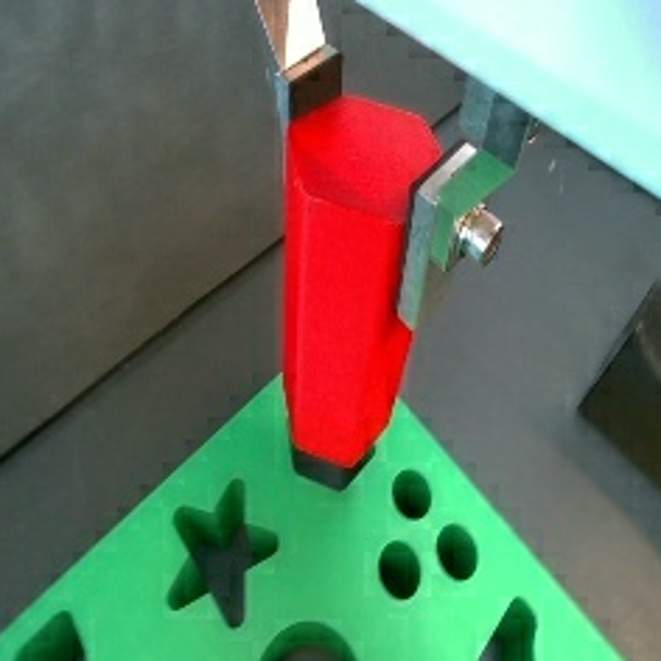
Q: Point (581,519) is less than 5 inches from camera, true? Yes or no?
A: No.
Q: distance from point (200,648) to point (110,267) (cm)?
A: 20.8
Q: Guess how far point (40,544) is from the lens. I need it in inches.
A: 10.5
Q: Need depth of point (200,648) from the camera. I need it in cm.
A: 20.1
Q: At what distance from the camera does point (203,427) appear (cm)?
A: 30.8
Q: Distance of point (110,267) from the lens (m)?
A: 0.314
